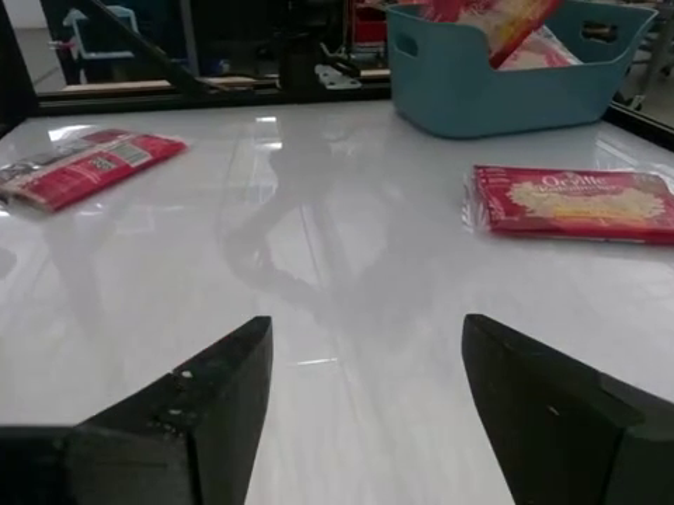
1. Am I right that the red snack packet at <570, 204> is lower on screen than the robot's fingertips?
nope
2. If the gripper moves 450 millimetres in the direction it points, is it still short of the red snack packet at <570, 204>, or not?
nope
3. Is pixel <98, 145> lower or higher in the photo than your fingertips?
higher
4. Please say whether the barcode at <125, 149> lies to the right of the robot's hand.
nope
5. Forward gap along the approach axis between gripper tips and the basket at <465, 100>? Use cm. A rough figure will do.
about 39 centimetres
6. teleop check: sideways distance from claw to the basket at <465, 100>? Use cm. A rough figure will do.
13 centimetres to the right
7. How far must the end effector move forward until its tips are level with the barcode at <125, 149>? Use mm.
about 353 millimetres
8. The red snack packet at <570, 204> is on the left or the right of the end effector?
right
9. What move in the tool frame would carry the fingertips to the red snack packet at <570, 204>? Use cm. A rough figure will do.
18 centimetres to the right / 3 centimetres down / 24 centimetres forward
